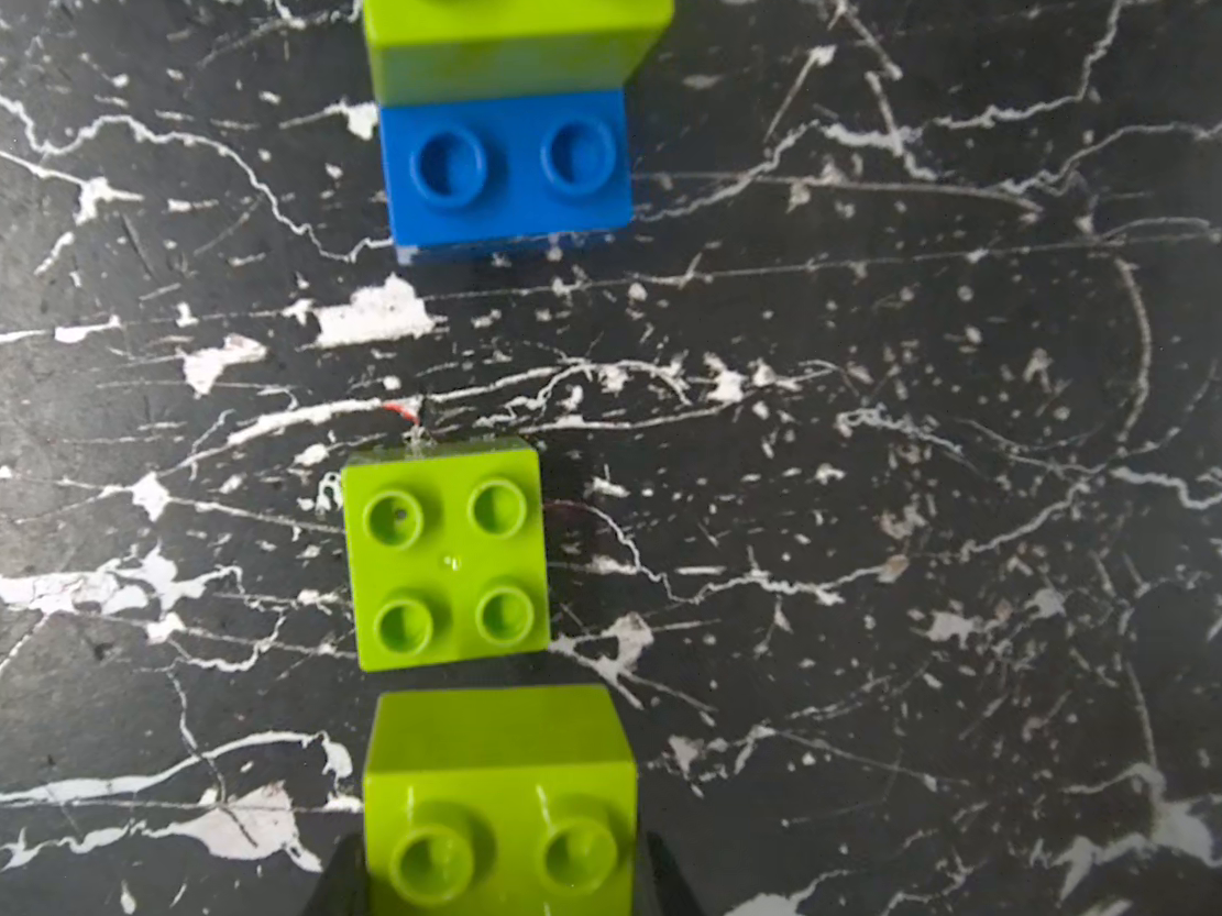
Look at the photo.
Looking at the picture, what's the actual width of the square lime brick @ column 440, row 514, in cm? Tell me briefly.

Somewhere near 3.1 centimeters.

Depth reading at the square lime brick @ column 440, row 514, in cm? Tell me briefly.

I'd say 11.8 centimeters.

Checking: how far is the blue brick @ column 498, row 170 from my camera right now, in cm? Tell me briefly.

I'd say 9.4 centimeters.

